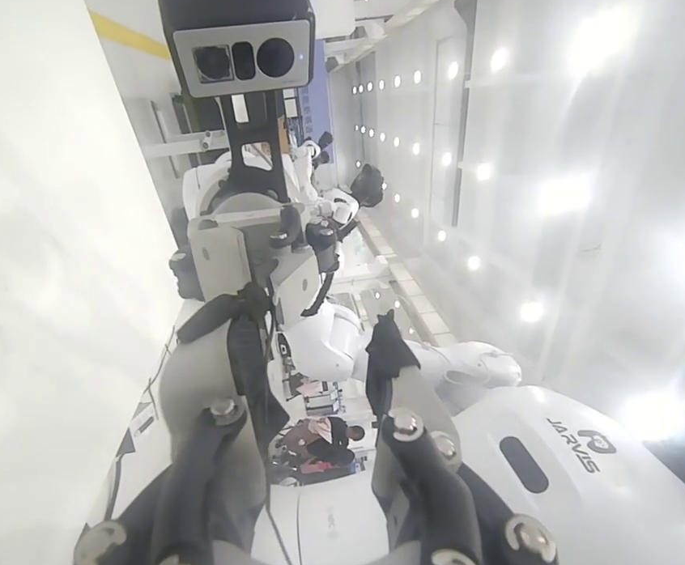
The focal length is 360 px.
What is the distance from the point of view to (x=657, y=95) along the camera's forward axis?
3541 millimetres

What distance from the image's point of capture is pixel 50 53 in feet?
1.573

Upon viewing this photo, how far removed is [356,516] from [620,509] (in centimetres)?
26.0

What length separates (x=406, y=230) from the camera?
7030 mm

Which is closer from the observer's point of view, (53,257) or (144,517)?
(144,517)

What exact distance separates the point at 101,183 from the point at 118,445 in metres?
0.369

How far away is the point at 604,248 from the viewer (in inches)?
153.65

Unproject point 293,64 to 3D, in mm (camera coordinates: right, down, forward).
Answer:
(-25, -104, 196)

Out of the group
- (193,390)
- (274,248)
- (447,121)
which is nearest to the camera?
(193,390)

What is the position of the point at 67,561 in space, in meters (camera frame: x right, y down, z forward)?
(-0.274, 0.278, 0.308)

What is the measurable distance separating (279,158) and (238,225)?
0.245 feet

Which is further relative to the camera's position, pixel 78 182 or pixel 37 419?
pixel 78 182

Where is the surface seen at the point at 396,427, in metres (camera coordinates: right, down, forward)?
(0.013, 0.037, 0.085)

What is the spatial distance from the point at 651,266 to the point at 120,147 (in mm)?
4291

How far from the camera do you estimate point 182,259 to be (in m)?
0.183

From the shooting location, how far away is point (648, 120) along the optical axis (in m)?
3.595

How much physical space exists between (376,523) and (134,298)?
47.4 centimetres

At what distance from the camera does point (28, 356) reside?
32.8cm

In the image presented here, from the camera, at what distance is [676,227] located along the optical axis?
10.967 ft

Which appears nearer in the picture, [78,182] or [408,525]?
[408,525]

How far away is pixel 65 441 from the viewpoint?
34.4 cm

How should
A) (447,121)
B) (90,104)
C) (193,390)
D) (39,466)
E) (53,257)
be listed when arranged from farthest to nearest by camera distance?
1. (447,121)
2. (90,104)
3. (53,257)
4. (39,466)
5. (193,390)

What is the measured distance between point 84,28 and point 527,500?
844mm
